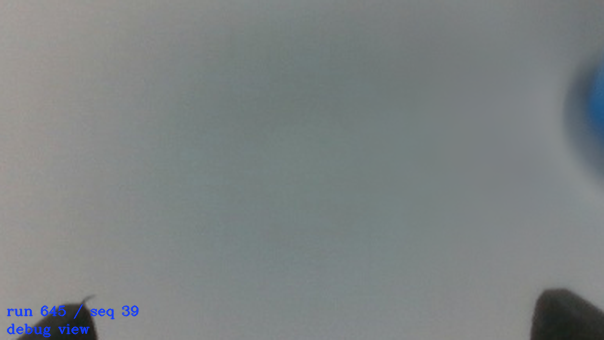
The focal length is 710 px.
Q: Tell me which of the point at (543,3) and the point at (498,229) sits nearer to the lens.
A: the point at (498,229)
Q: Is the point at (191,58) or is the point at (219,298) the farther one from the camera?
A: the point at (191,58)
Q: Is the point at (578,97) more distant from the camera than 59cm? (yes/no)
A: no
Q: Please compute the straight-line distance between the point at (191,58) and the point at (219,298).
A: 14.0cm
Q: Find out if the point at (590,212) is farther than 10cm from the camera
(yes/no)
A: yes
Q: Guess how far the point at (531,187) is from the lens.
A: 35.0cm
